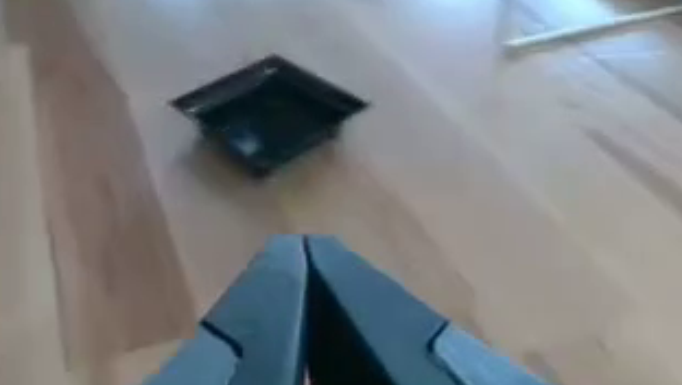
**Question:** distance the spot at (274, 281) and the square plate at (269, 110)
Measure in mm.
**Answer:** Best guess: 234 millimetres.

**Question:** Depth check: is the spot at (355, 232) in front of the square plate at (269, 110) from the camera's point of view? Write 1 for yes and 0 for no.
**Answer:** 1

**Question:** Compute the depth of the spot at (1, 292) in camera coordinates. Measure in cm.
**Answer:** I'd say 23.5 centimetres.

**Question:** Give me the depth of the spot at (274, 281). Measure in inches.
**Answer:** Roughly 3.4 inches.

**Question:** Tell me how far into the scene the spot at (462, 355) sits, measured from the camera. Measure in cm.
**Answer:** About 7.1 centimetres.

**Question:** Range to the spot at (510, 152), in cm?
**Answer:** 30.8 centimetres or so.

